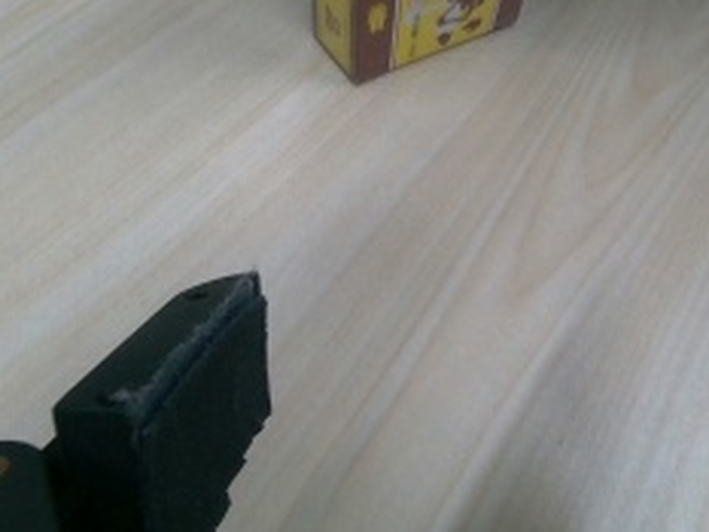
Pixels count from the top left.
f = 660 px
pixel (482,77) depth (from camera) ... 7.4 inches
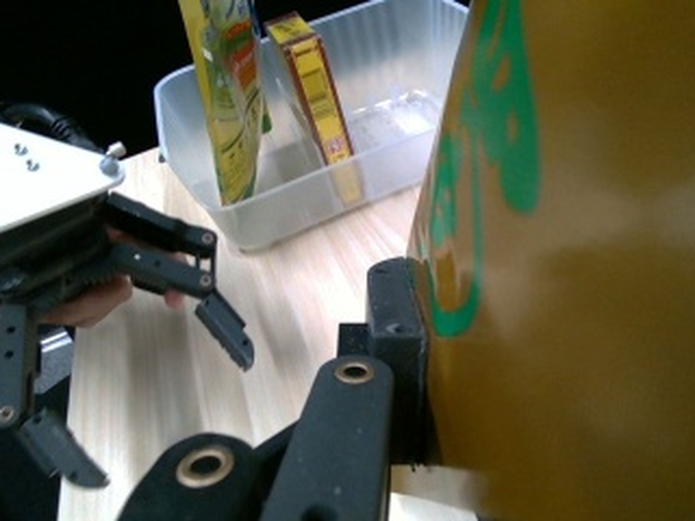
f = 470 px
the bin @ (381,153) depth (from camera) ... 12.6 inches
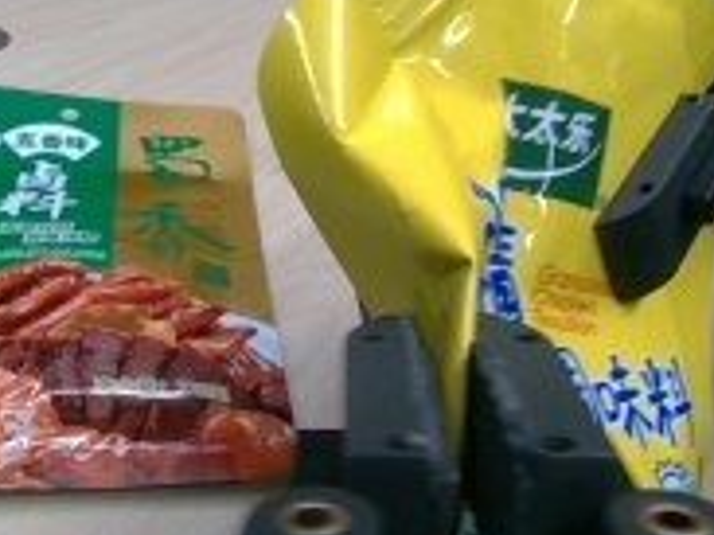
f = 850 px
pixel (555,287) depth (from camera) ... 6.1 inches
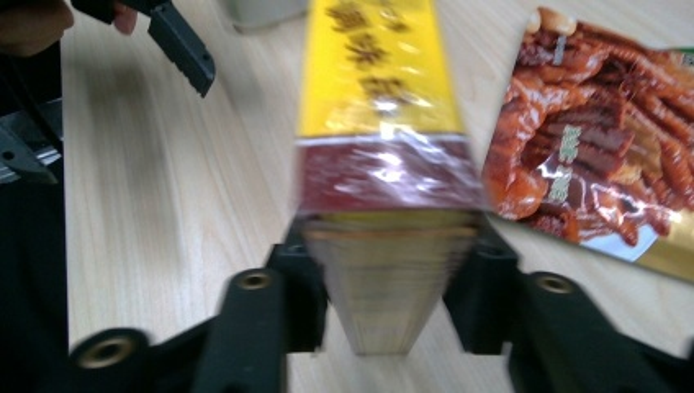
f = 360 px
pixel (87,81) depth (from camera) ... 9.9 inches
